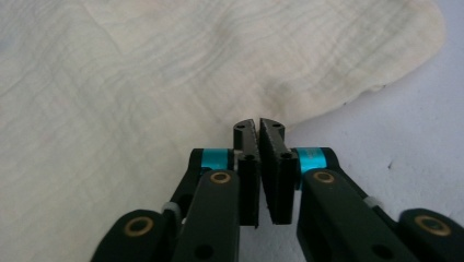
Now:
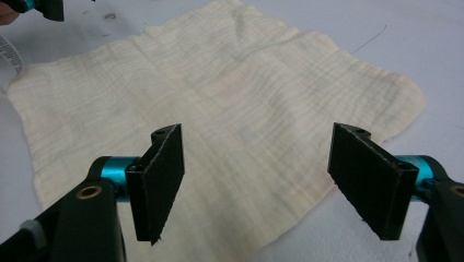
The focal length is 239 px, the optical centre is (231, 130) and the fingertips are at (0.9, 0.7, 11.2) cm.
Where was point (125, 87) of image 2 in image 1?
[11, 7]
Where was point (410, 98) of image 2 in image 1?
[425, 32]
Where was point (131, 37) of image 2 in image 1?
out of view
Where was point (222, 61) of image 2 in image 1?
out of view
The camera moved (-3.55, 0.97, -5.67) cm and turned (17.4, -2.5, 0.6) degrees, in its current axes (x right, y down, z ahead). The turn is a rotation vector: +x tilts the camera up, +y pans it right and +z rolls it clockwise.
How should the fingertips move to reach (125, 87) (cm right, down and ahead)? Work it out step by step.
Same point in image 1: (11, 7)
Lens distortion: small
Corrected for the turn = (11, 7) rotated by (-17.4, 2.5, -0.6) degrees = (48, 93)
Parallax in x = 48 - 125 = -77 px
Pixels from centre = 48 - 231 = -183 px
Depth = (focal length × move right - pixels from centre × move ahead) / parallax = (239 × (-3.55) - (-183) × (-5.67)) / (-77) = (-848.45 - 1037.61) / (-77) = -1886.06 / (-77) = 24.5 cm
Right of the camera = (x - centre x) × depth / focal length = (125 - 231) × 24.5 / 239 = -10.9 cm
Down from the camera = (y - centre y) × depth / focal length = (87 - 130) × 24.5 / 239 = -4.4 cm
Offset = (right, down, depth) - fingertips = (-10.9, -4.4, 24.5) - (0.9, 0.7, 11.2) = (-11.8, -5.1, 13.3) cm
Would closing now pinch that exact spot? no
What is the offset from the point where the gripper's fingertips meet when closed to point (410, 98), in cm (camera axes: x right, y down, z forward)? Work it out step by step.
Same point in image 1: (425, 32)
Lens distortion: small, but the shift is too small to rely on once the turn is undone
Depth by eye ≈ 19.2 cm
Right of the camera ≈ 14.6 cm
Down from the camera ≈ -2.6 cm
Offset = (right, down, depth) - fingertips = (14.6, -2.6, 19.2) - (0.9, 0.7, 11.2) = (13.7, -3.3, 8.0) cm
Would closing now pinch that exact spot? no
